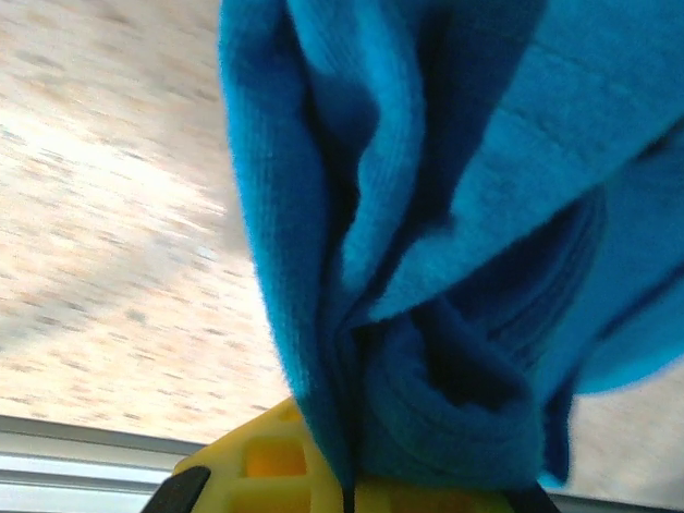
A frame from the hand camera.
depth reading for the surface at 272,246:
7 cm
depth diff the surface at 214,155 - the surface at 281,248:
6 cm
farthest of the surface at 23,124 and the surface at 410,111:
The surface at 23,124
the surface at 4,187 distance from viewpoint:
12 cm
Euclidean the surface at 20,75–the surface at 410,111:
10 cm
point-to-point distance the surface at 4,187–the surface at 214,155:
6 cm
depth at the surface at 20,75:
11 cm
